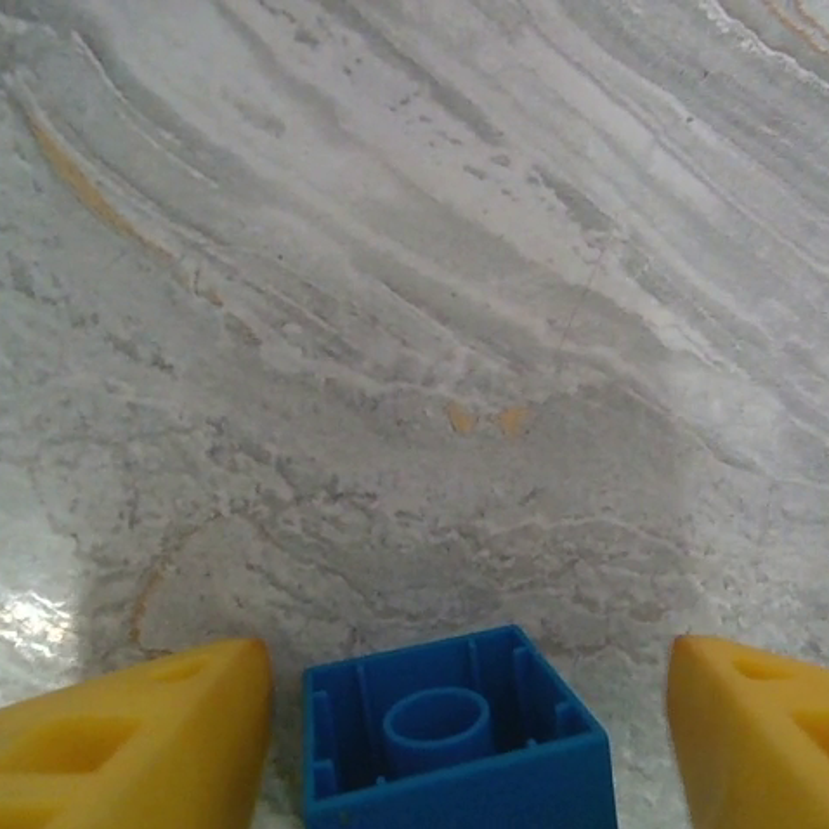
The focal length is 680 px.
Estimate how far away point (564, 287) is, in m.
0.099
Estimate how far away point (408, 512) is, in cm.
9.6
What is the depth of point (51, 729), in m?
0.069
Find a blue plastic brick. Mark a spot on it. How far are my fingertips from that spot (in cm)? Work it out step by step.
Where the fingertips would meet: at (463, 673), depth: about 9.3 cm
Blue plastic brick: at (408, 732), depth: about 8.2 cm
Forward = object depth - fingertip depth = 8.2 - 9.3 = -1.1 cm
Right of the fingertips: about -0.7 cm
Down from the fingertips: about 0.3 cm
Distance = sqrt(forward^2 + right^2 + down^2) = sqrt((-1.1)^2 + (-0.7)^2 + 0.3^2) = 1.3 cm
